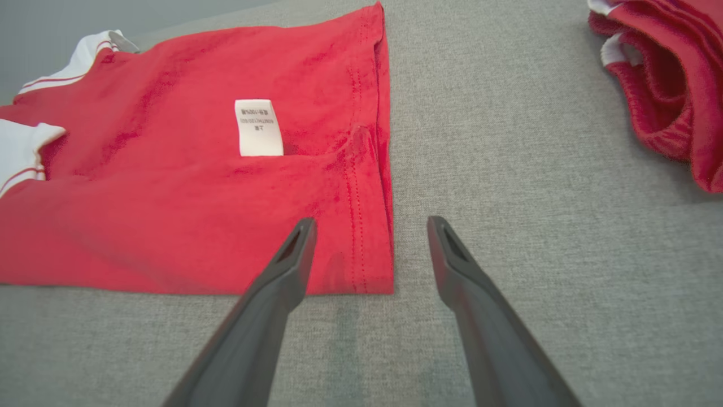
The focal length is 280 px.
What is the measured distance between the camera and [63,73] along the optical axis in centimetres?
29.6

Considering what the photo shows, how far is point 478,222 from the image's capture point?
14.3 cm

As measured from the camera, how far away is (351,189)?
146 mm

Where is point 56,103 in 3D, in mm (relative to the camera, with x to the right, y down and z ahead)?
(-301, -98, 256)

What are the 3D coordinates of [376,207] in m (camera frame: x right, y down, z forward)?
(0.008, 0.002, 0.140)

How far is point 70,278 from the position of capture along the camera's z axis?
162 mm

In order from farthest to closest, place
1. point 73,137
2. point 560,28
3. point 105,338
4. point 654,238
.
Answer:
point 73,137 → point 560,28 → point 105,338 → point 654,238

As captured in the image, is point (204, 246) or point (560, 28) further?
point (560, 28)

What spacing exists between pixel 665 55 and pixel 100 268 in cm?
33.5

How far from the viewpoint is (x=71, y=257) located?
161 mm

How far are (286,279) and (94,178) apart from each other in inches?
8.39

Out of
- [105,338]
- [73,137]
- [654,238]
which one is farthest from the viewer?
[73,137]

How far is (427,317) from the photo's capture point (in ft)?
0.42

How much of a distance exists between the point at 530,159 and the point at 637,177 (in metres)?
0.05

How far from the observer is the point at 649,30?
0.13 meters

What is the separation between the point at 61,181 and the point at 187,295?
130 millimetres

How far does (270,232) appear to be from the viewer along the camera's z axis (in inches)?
5.71

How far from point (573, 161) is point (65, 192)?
1.012 ft

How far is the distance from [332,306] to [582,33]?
0.25 m

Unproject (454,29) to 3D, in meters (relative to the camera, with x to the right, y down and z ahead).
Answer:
(0.074, -0.138, 0.217)

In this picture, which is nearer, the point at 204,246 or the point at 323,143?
the point at 204,246

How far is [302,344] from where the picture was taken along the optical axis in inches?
5.23

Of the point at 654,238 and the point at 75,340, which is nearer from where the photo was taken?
the point at 654,238
